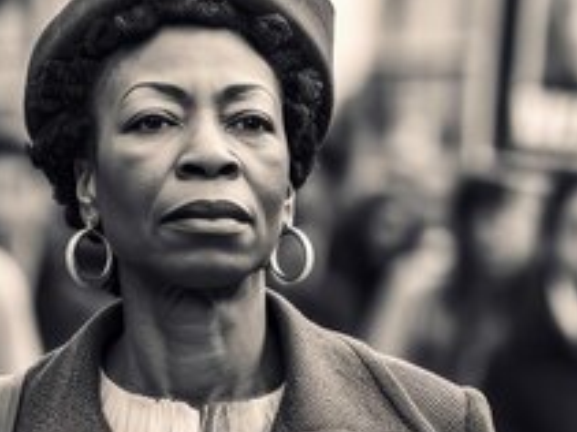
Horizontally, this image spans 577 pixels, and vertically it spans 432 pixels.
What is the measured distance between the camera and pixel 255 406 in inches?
141

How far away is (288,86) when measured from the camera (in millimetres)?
3549

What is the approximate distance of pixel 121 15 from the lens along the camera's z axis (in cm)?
352

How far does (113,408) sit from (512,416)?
4.64 metres

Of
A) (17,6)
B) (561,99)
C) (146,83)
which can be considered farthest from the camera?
(17,6)

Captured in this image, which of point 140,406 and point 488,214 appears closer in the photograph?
point 140,406

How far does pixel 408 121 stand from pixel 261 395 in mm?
15806

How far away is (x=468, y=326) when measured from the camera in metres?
10.2

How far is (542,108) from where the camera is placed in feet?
32.6

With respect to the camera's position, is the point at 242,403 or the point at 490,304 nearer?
the point at 242,403

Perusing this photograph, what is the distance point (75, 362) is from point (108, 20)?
48cm

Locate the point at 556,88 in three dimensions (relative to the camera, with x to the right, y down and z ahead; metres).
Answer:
(1.00, -0.47, 9.93)

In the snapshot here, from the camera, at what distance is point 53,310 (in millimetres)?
8986

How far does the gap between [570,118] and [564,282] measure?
4.34ft

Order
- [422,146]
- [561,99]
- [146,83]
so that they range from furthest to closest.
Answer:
[422,146]
[561,99]
[146,83]

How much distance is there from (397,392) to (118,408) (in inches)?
15.1

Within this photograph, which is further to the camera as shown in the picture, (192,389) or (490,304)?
(490,304)

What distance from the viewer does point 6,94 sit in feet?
46.4

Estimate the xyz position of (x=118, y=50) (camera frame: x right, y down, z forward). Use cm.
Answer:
(-23, -22, 354)

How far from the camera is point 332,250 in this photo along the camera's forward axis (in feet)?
43.1

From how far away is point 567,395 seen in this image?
821 centimetres

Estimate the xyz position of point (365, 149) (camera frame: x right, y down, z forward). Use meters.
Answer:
(0.87, -0.76, 30.08)

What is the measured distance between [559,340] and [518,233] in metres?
2.26
